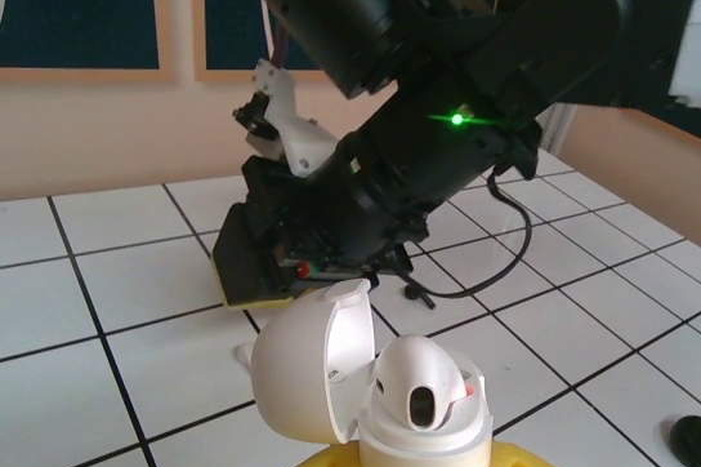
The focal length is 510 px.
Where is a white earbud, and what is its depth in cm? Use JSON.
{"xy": [419, 381], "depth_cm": 7.2}
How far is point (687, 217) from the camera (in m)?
0.750
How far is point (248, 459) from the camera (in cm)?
30.8
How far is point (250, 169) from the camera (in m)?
0.259
